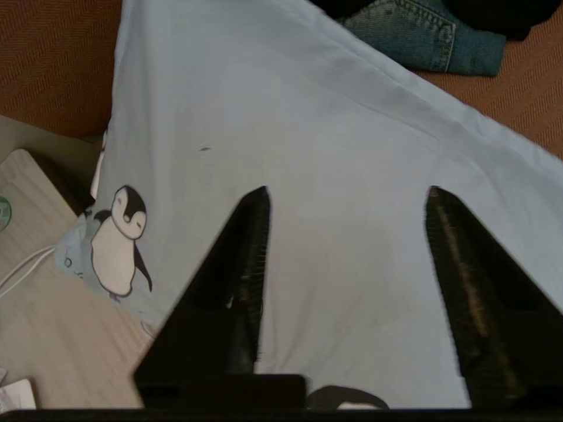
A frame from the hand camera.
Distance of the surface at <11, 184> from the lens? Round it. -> 51 centimeters
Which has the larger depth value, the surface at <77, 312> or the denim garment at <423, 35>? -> the surface at <77, 312>
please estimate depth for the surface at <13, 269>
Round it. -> 50 centimeters
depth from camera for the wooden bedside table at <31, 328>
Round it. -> 49 centimeters
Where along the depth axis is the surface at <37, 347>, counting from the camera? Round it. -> 48 centimeters
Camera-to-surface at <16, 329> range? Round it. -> 49 centimeters
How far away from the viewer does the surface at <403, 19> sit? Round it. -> 39 centimeters
